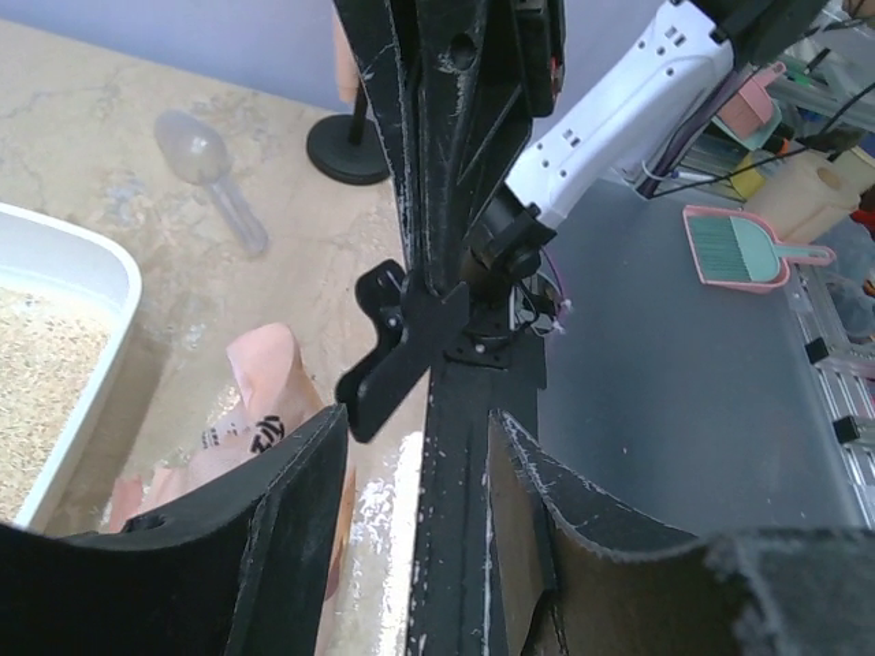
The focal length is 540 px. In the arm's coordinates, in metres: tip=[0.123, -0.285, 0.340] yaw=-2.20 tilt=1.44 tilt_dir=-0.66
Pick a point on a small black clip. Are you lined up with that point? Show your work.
Small black clip: at (417, 324)
Spot straight below the gripper: (333, 591)
Error right in the picture ≈ 0.003 m
Error up in the picture ≈ 0.044 m
Picture right, in the arm's axes = (cos(yaw), sin(yaw)) = (cos(-2.20), sin(-2.20)) = (-0.589, -0.808)
Picture up, in the arm's axes = (-sin(yaw), cos(yaw)) = (0.808, -0.589)
Move = error right * picture right + error up * picture up = 0.003 * (-0.589, -0.808) + 0.044 * (0.808, -0.589) = (0.034, -0.028) m
New position = tip + move = (0.123, -0.285) + (0.034, -0.028) = (0.157, -0.313) m
Length of the move = sqrt(0.034^2 + (-0.028)^2) = 0.044 m
Lined up (within 0.02 m)? 0.044 >= 0.02, so no
